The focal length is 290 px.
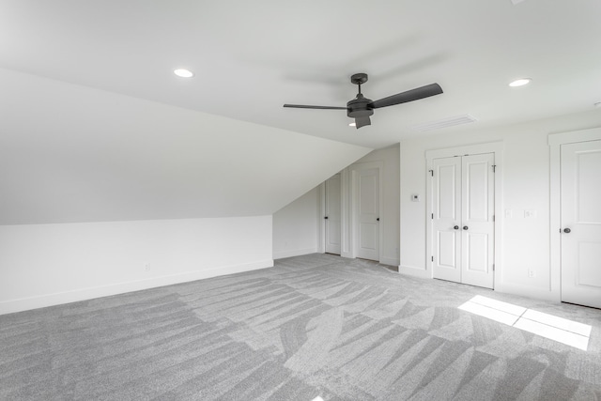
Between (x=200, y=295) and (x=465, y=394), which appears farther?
(x=200, y=295)

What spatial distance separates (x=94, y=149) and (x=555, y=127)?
576 centimetres

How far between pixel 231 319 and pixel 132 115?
98.0 inches

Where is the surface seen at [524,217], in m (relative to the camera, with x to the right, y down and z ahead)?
(3.20, 0.24, 4.14)

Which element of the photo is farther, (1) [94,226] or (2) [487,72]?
(1) [94,226]

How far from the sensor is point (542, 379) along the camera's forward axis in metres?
2.22

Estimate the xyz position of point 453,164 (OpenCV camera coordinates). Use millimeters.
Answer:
(2523, -590, 4797)

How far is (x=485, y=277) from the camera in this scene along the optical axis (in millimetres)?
4480

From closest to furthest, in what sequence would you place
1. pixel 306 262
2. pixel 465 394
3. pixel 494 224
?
pixel 465 394 → pixel 494 224 → pixel 306 262

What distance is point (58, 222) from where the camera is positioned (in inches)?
154

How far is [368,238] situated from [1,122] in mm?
6091

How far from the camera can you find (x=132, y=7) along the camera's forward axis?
1657 mm

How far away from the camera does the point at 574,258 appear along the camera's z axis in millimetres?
3766

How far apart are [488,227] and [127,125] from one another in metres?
5.08

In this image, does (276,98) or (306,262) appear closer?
(276,98)

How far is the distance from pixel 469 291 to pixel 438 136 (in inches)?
99.5

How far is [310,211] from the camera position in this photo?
7.68 m

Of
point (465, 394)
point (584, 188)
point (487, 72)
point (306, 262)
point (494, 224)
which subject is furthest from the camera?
point (306, 262)

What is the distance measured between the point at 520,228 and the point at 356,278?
101 inches

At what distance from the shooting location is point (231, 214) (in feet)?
18.3

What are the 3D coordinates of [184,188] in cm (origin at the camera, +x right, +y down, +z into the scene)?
(-176, -18, 439)

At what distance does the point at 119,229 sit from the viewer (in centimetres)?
441

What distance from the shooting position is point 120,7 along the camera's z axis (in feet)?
5.46
